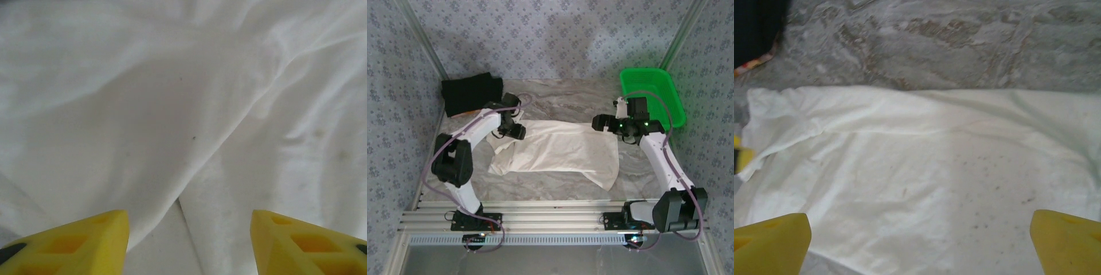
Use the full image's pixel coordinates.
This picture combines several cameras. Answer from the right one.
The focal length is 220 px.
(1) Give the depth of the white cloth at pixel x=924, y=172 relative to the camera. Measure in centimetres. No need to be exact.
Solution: ~30 centimetres
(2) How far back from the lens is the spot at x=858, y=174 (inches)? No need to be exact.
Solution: ~14 inches
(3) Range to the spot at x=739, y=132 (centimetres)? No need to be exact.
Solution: ~51 centimetres
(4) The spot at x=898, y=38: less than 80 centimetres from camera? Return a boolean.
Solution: true
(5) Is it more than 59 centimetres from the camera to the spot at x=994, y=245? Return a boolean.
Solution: false
